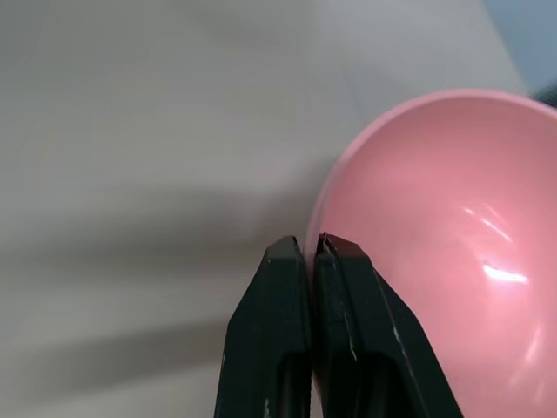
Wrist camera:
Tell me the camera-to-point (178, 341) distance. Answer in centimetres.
11.0
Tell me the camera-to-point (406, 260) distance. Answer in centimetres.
13.4
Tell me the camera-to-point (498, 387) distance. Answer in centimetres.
13.2
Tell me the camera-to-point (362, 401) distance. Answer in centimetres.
6.2
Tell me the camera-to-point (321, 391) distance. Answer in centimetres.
6.8
